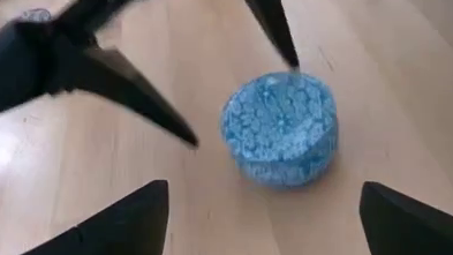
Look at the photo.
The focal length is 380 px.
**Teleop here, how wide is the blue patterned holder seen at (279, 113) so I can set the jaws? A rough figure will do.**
Around 6 centimeters

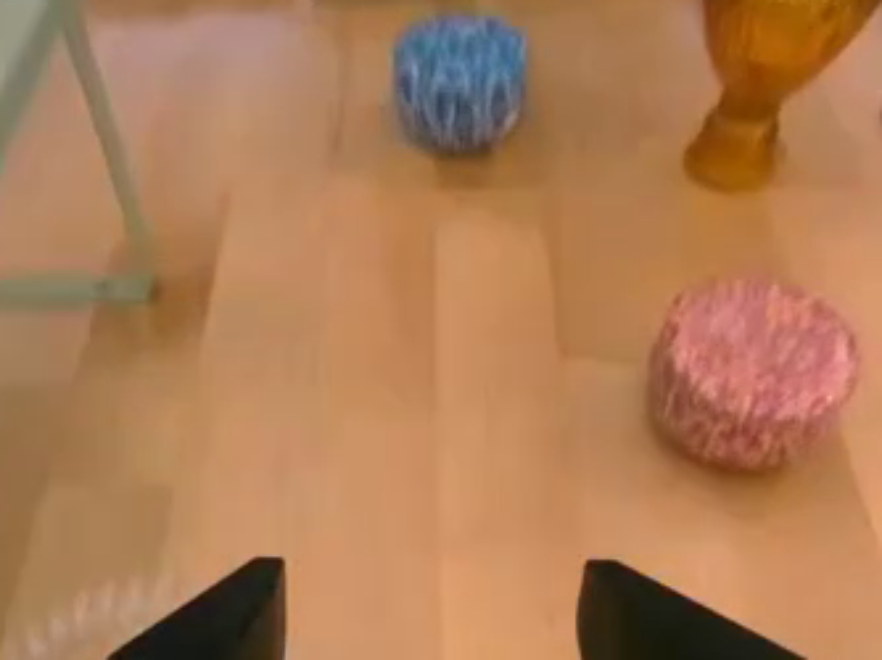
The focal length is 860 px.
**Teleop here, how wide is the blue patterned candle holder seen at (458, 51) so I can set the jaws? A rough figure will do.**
Around 6 centimeters

